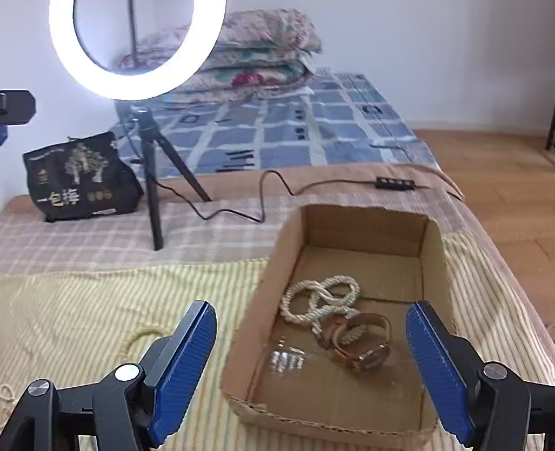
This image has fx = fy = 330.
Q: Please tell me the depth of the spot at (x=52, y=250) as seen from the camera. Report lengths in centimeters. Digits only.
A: 48.2
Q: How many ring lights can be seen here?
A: Just one
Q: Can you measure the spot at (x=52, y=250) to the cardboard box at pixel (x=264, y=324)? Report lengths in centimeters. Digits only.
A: 41.9
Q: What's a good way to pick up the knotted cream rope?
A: Pinch one loop and lift gently
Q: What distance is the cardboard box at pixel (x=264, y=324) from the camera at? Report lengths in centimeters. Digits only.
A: 31.3
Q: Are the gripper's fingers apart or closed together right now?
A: Open, fingers apart
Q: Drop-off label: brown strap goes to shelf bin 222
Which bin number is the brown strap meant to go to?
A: The brown strap should go to bin 222.
